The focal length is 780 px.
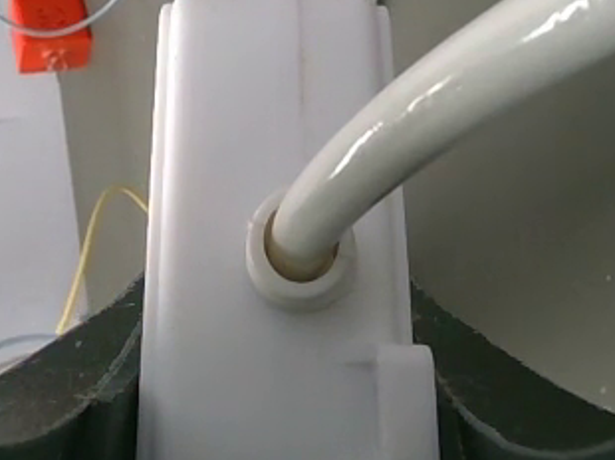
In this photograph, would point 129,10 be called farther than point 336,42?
Yes

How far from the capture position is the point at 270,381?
0.09m

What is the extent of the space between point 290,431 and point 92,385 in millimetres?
22

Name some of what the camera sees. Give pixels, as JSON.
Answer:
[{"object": "thick white cord", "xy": [600, 8]}]

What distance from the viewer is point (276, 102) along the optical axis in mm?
95

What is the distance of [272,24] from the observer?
9.8cm

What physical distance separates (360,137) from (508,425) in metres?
0.03

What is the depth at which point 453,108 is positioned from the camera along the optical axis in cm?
6.4

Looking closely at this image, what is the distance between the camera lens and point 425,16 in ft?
0.79

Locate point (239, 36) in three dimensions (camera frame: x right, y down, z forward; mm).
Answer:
(-9, -25, 98)

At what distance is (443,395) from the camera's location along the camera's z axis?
8.5 cm

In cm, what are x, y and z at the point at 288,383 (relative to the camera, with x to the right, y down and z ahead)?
(-0.2, 1.6, 8.5)

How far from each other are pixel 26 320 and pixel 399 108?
0.98 meters

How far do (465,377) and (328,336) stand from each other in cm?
1.7

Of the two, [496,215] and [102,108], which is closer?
[496,215]

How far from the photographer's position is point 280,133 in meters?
0.09

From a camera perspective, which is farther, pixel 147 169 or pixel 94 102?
pixel 94 102

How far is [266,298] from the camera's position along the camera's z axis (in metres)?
0.09
